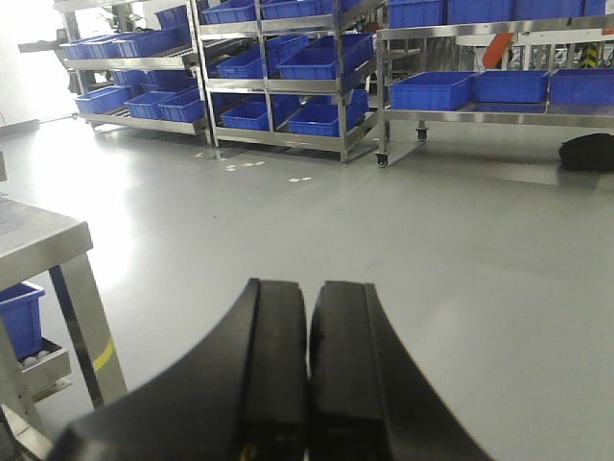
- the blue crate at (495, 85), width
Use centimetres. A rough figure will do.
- 18cm
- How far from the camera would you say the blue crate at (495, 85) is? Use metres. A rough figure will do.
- 2.89m
